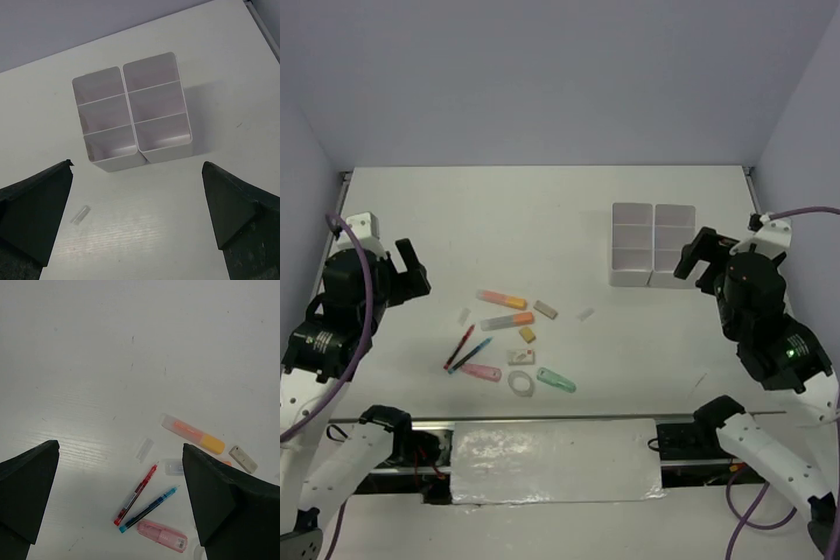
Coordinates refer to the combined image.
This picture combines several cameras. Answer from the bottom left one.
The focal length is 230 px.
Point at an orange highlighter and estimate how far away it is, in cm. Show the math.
Pixel: (192, 436)
Edges: (162, 420), (224, 450)
Size in pixels = sqrt((224 - 162)^2 + (450 - 420)^2) = 69 px
Actual size ≈ 12.0 cm
Distance from the camera = focal length * actual size / size in pixels = 230 * 12.0 / 69 = 40.0 cm
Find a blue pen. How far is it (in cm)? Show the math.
Pixel: (150, 508)
Edges: (120, 531), (177, 487)
Size in pixels = sqrt((177 - 120)^2 + (531 - 487)^2) = 72 px
Actual size ≈ 11.6 cm
Distance from the camera = focal length * actual size / size in pixels = 230 * 11.6 / 72 = 37.1 cm
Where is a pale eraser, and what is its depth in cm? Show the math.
Pixel: (243, 458)
Edges: (232, 448), (254, 471)
Size in pixels = sqrt((254 - 232)^2 + (471 - 448)^2) = 32 px
Actual size ≈ 5.9 cm
Distance from the camera = focal length * actual size / size in pixels = 230 * 5.9 / 32 = 42.4 cm
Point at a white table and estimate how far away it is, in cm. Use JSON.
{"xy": [88, 350], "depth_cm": 41.5}
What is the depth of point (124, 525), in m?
0.362
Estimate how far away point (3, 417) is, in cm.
36.7
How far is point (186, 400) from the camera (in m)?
0.427
